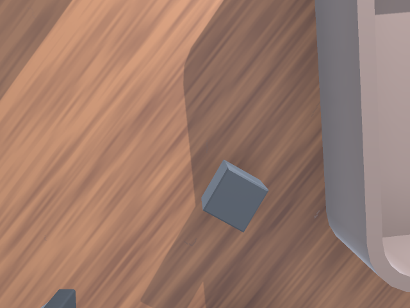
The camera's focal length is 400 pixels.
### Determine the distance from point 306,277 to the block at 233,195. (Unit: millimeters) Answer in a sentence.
A string stretched from point 306,277 to the block at 233,195 would measure 83 mm.

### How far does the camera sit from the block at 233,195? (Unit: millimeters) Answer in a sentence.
The picture puts the block at 233,195 at a depth of 211 mm.

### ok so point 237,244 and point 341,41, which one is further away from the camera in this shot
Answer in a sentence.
Comparing how far point 237,244 and point 341,41 are from the camera, the farther is point 237,244.

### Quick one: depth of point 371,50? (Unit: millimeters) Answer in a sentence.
Seen from the camera, point 371,50 lies at a depth of 176 mm.

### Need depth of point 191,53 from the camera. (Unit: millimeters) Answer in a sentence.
The distance between the lens and point 191,53 is 229 mm.

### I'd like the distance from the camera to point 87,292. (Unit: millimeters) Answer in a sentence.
The range from the camera to point 87,292 is 246 mm.

